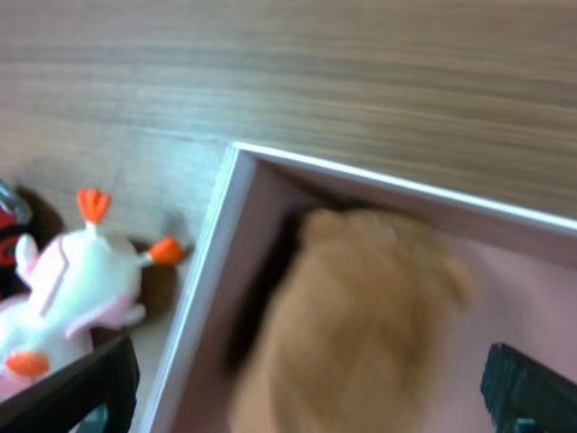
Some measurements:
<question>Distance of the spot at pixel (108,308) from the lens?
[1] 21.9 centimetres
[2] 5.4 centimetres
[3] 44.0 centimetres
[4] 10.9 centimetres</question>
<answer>[1] 21.9 centimetres</answer>
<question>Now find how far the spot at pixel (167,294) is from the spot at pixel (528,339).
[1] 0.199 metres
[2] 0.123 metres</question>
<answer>[1] 0.199 metres</answer>
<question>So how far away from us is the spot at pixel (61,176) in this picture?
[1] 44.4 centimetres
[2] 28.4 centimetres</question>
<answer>[2] 28.4 centimetres</answer>
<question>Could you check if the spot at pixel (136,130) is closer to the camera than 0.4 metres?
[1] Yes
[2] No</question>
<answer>[1] Yes</answer>
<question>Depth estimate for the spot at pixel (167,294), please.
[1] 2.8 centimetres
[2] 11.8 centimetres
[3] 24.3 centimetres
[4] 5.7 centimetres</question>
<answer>[3] 24.3 centimetres</answer>
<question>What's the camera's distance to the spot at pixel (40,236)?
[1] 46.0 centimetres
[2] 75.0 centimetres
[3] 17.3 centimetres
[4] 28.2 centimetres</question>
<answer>[4] 28.2 centimetres</answer>
